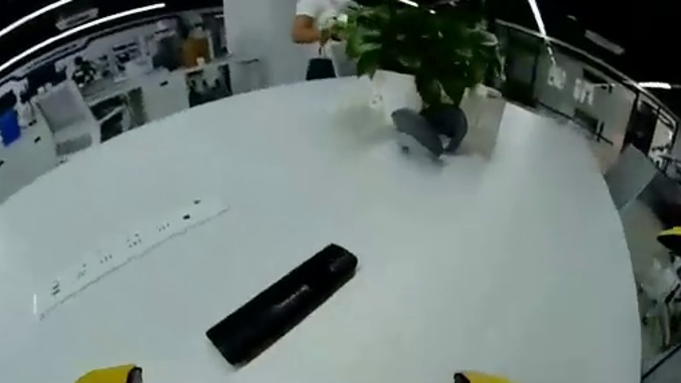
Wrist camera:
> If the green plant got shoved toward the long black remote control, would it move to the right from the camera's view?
No
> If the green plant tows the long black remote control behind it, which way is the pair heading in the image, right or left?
Right
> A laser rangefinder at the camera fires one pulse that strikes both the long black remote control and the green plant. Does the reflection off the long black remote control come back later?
No
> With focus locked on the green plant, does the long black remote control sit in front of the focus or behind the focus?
In front of the focus
